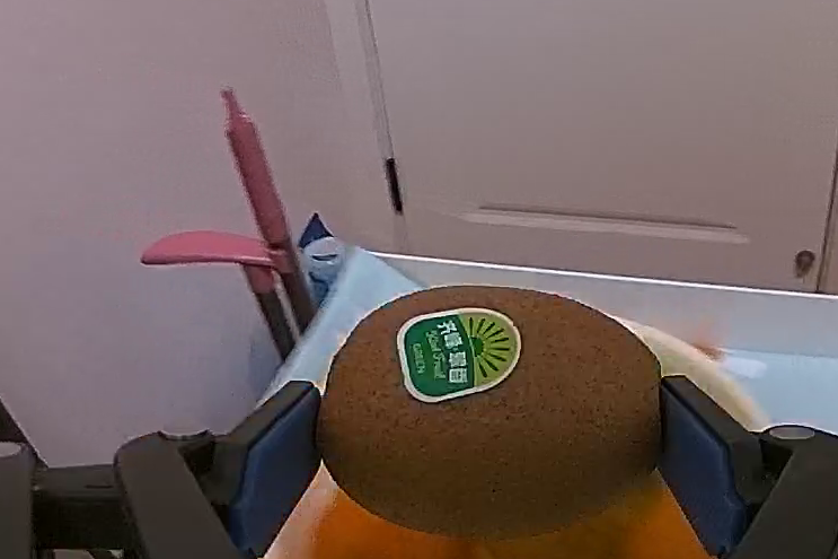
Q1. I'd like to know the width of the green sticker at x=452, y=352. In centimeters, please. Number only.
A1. 2.0

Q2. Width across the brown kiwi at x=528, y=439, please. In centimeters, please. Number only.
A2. 5.7

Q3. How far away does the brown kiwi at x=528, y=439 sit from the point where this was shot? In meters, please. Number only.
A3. 0.128

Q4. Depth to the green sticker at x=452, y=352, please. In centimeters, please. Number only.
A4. 13.5

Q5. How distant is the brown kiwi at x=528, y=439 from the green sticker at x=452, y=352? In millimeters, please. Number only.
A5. 19

